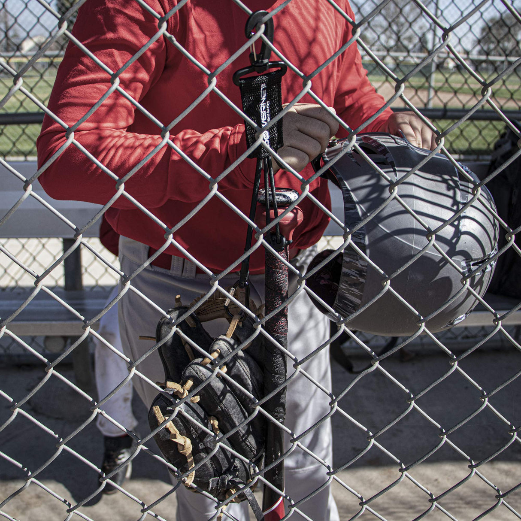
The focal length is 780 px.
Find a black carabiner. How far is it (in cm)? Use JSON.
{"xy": [265, 49], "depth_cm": 85.2}
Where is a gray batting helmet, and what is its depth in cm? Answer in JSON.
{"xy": [404, 239], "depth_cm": 100.3}
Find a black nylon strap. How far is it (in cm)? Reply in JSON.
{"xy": [262, 109], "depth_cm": 89.6}
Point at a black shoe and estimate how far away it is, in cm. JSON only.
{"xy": [116, 459], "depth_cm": 161.8}
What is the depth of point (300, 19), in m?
1.100
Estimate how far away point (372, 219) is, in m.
1.010
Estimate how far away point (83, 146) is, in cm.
96.4
